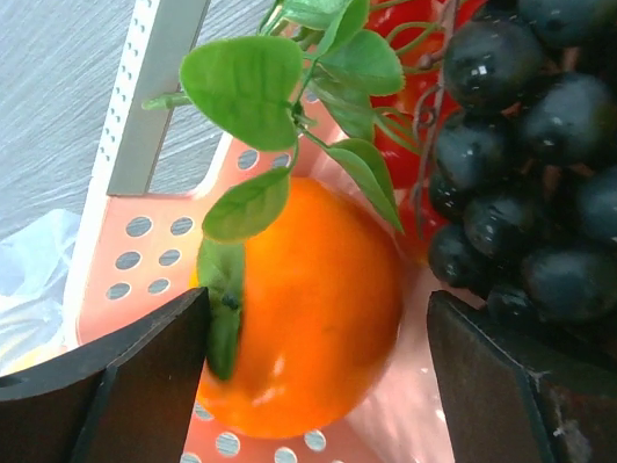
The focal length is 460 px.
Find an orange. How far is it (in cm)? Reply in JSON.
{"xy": [309, 345], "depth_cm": 12.3}
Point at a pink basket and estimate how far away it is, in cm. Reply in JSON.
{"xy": [122, 268], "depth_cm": 15.4}
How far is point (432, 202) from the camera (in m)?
0.12
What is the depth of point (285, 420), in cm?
13.0
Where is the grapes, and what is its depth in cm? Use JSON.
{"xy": [563, 113], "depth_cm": 8.8}
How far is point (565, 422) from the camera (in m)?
0.07
